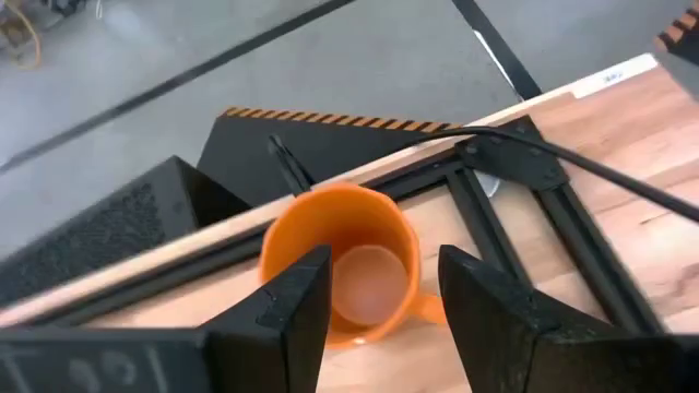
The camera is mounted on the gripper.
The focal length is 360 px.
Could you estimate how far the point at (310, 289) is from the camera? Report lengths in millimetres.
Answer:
76
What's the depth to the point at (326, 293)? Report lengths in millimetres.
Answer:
95
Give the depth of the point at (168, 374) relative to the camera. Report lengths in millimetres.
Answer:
35
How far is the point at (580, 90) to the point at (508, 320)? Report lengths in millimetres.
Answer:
243
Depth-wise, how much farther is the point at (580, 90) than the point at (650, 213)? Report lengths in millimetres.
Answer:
42
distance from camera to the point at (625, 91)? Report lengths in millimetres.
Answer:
239
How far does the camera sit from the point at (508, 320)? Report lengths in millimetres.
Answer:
67
